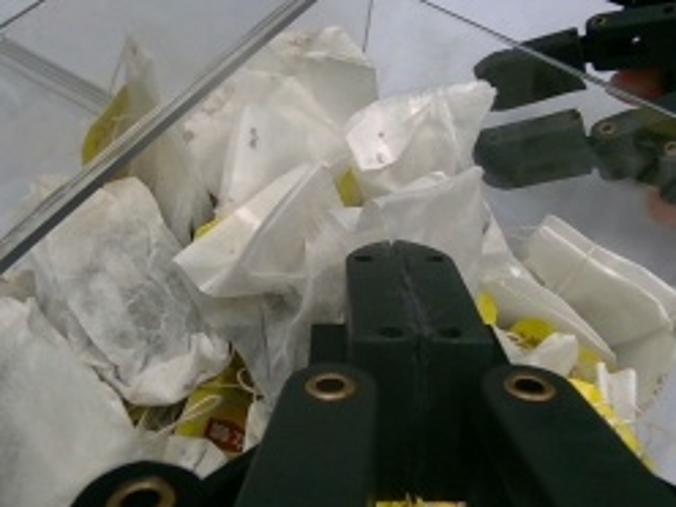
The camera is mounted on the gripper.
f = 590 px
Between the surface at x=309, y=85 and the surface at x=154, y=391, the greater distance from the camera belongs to the surface at x=309, y=85.
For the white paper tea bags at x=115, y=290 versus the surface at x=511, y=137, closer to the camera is the white paper tea bags at x=115, y=290.
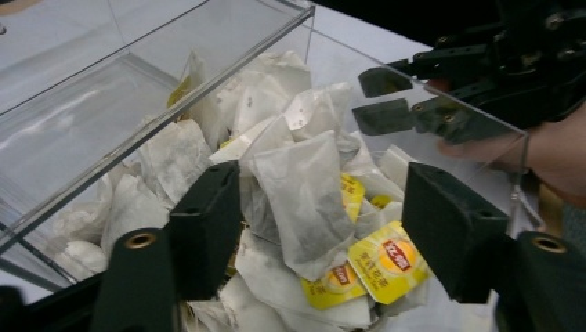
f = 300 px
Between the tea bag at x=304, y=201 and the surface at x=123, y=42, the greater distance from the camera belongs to the surface at x=123, y=42.
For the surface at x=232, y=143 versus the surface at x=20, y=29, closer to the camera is the surface at x=232, y=143.
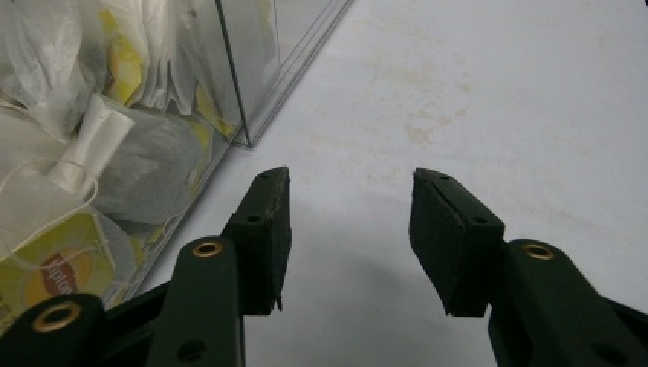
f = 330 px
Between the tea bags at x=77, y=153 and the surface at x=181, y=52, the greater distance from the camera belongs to the surface at x=181, y=52.
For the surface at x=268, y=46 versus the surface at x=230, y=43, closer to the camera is the surface at x=230, y=43.
